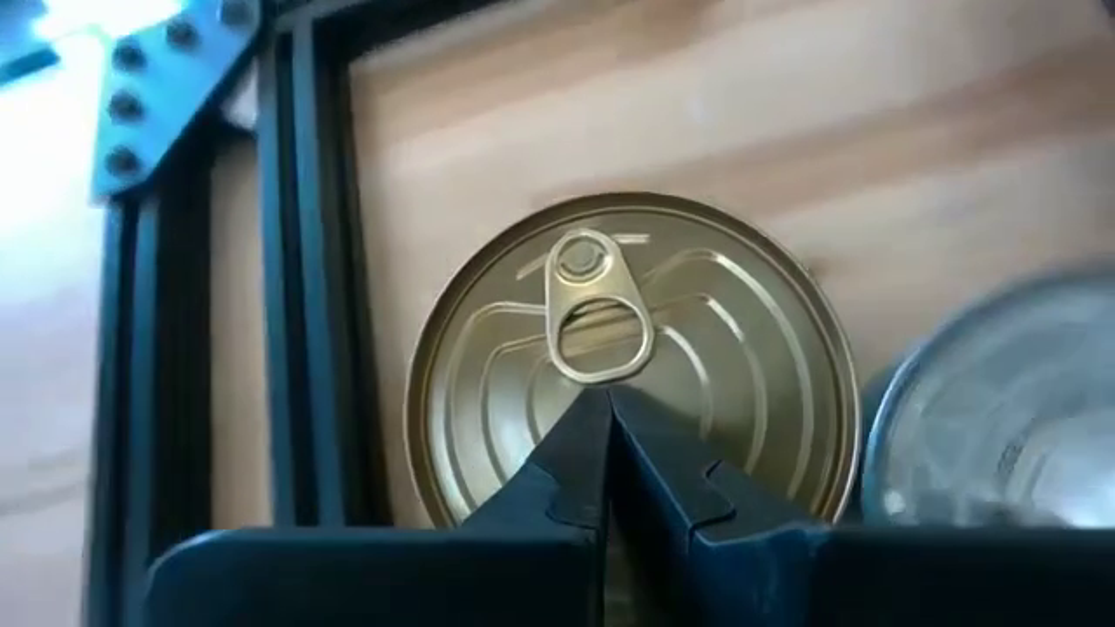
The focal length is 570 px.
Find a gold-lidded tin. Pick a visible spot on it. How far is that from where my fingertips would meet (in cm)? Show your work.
Where the fingertips would meet: at (613, 417), depth ≈ 11.0 cm
Gold-lidded tin: at (750, 364), depth ≈ 9.1 cm
Forward = object depth - fingertip depth = 9.1 - 11.0 = -1.9 cm
Right of the fingertips ≈ 2.0 cm
Down from the fingertips ≈ -1.2 cm
Straight-line distance = √(forward² + right² + down²) = √((-1.9)² + 2.0² + (-1.2)²) = 3.0 cm
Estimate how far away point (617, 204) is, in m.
0.10
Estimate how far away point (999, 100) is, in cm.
11.5
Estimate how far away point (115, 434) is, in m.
0.13
